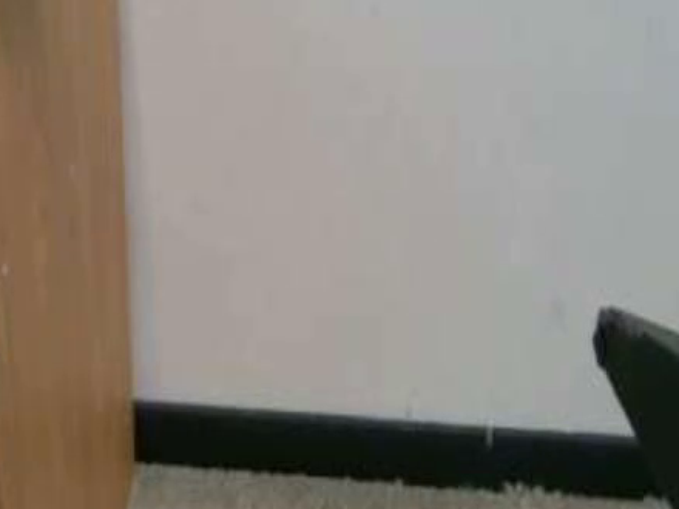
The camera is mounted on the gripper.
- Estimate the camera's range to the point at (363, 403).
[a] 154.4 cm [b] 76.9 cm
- [b] 76.9 cm
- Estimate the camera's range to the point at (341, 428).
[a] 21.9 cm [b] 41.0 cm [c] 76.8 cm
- [c] 76.8 cm
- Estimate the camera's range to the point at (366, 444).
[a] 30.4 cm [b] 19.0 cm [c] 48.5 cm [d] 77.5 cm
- [d] 77.5 cm
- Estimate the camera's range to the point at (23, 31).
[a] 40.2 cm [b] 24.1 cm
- [a] 40.2 cm
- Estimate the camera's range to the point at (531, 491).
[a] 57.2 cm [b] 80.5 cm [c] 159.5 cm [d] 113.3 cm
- [b] 80.5 cm
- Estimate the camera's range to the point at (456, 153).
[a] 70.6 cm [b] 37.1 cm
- [a] 70.6 cm
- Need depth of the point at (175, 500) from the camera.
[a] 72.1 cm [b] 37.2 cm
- [a] 72.1 cm
